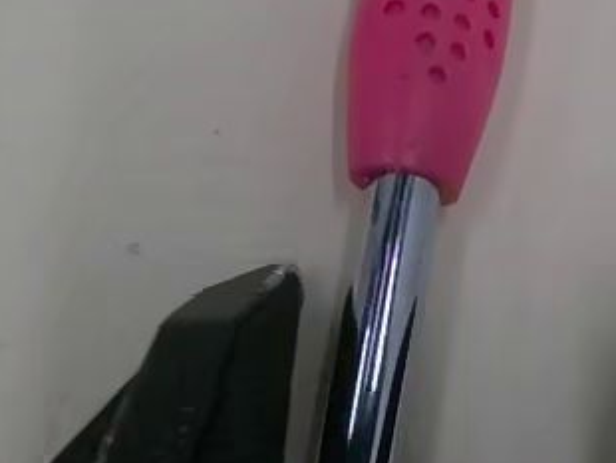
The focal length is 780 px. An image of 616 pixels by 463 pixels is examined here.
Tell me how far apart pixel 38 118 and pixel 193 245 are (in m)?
0.030

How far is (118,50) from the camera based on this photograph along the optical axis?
11.8 centimetres

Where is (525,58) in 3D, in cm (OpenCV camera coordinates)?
(3.3, -2.6, 11.4)

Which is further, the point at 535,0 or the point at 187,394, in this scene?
the point at 535,0

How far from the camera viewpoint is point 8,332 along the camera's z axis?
105 mm

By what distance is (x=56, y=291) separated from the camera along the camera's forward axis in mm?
107

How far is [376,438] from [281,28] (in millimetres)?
61

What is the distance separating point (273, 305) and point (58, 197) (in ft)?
0.125

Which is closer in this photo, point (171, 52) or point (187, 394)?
point (187, 394)

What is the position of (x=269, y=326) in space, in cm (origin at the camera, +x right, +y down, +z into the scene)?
(-0.4, 1.1, 8.9)

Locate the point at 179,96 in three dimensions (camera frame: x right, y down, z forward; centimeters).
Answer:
(-1.8, -1.9, 11.4)

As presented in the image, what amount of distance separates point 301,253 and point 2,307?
1.52 inches

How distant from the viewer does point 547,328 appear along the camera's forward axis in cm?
9.9

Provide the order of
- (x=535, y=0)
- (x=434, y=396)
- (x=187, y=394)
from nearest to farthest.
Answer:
(x=187, y=394)
(x=434, y=396)
(x=535, y=0)

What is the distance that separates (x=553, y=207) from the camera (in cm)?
10.5

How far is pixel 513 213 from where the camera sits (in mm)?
105

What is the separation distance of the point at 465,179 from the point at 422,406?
3.1 centimetres

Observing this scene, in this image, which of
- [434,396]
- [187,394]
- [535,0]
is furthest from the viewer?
[535,0]

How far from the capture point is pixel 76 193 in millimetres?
111

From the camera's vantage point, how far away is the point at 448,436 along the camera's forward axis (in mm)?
96

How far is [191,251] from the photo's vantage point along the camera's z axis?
106 millimetres

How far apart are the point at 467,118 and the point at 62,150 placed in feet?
0.184

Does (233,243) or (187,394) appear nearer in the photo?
(187,394)
